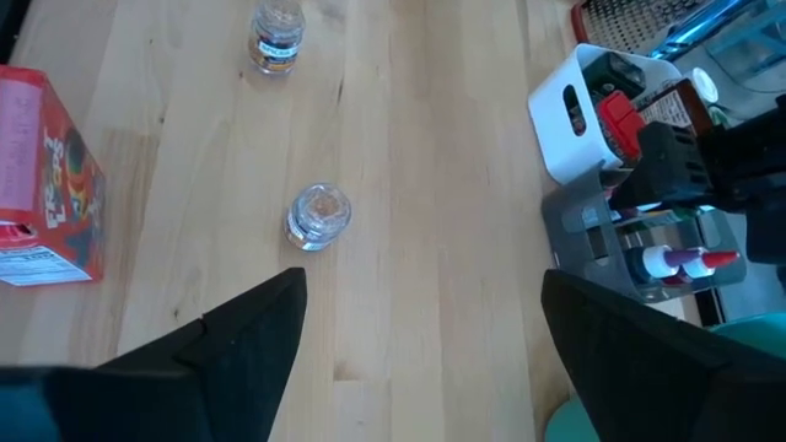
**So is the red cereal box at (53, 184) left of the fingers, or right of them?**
left

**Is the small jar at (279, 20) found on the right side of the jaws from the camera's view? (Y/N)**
N

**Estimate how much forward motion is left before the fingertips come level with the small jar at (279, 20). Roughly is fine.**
about 240 mm

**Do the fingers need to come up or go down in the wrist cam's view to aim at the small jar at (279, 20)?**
up

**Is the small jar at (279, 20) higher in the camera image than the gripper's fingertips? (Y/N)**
Y

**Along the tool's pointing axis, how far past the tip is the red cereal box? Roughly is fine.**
about 76 mm

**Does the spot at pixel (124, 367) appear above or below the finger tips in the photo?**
below

